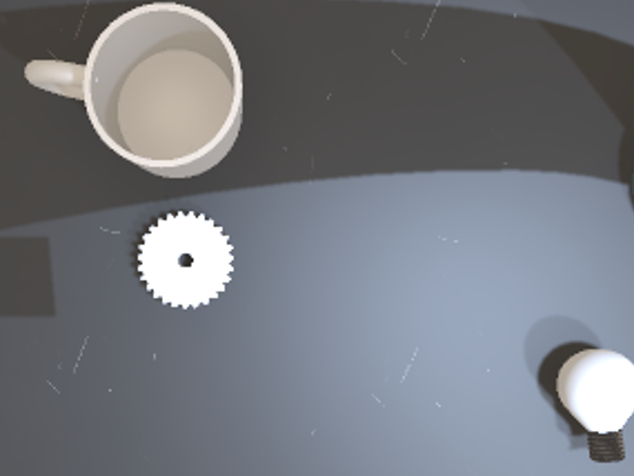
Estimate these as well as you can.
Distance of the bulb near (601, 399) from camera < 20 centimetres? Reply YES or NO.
NO.
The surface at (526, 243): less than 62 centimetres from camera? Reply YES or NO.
YES.
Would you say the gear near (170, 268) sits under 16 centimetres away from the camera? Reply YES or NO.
NO.
